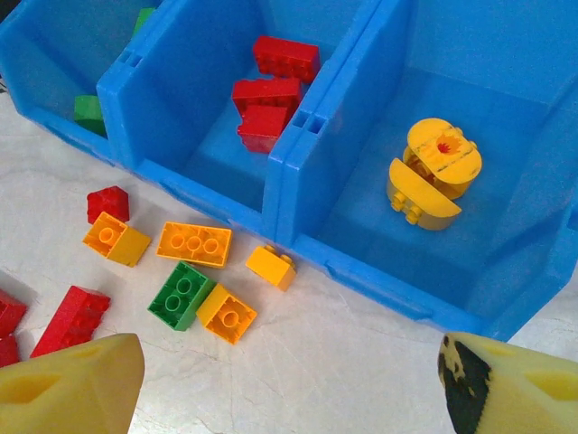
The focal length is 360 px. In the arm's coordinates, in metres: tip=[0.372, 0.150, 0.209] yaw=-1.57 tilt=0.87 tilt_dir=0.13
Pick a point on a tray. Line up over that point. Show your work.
Tray: pixel (298, 163)
Where the gripper would land: (327, 361)
Gap right in the image ≈ -0.006 m
Gap up in the image ≈ 0.106 m
Image right, in the arm's axes = (cos(yaw), sin(yaw)) = (cos(-1.57), sin(-1.57)) = (0.001, -1.000)
Image up, in the arm's axes = (-sin(yaw), cos(yaw)) = (1.000, 0.001)
Move = gap right · image right + gap up · image up = -0.006 · (0.001, -1.000) + 0.106 · (1.000, 0.001) = (0.106, 0.006) m
Goal = tip + move = (0.372, 0.150) + (0.106, 0.006) = (0.478, 0.156) m
Distance to move = √(0.106² + 0.006²) = 0.106 m
Lined up to begin with (within 0.02 m)? 0.106 ≥ 0.02, so no
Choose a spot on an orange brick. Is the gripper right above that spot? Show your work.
Orange brick: pixel (226, 314)
Where the gripper would land: (327, 361)
Gap right in the image ≈ -0.076 m
Gap up in the image ≈ 0.035 m
Image right, in the arm's axes = (cos(yaw), sin(yaw)) = (cos(-1.57), sin(-1.57)) = (0.001, -1.000)
Image up, in the arm's axes = (-sin(yaw), cos(yaw)) = (1.000, 0.001)
Move = gap right · image right + gap up · image up = -0.076 · (0.001, -1.000) + 0.035 · (1.000, 0.001) = (0.035, 0.076) m
Goal = tip + move = (0.372, 0.150) + (0.035, 0.076) = (0.407, 0.226) m
Distance to move = √(0.035² + 0.076²) = 0.084 m
Lined up (within 0.02 m)? 0.084 ≥ 0.02, so no
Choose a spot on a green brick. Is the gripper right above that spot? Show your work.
Green brick: pixel (181, 294)
Where the gripper would land: (327, 361)
Gap right in the image ≈ -0.119 m
Gap up in the image ≈ 0.053 m
Image right, in the arm's axes = (cos(yaw), sin(yaw)) = (cos(-1.57), sin(-1.57)) = (0.001, -1.000)
Image up, in the arm's axes = (-sin(yaw), cos(yaw)) = (1.000, 0.001)
Move = gap right · image right + gap up · image up = -0.119 · (0.001, -1.000) + 0.053 · (1.000, 0.001) = (0.053, 0.119) m
Goal = tip + move = (0.372, 0.150) + (0.053, 0.119) = (0.425, 0.269) m
Distance to move = √(0.053² + 0.119²) = 0.130 m
Lined up (within 0.02 m)? 0.130 ≥ 0.02, so no
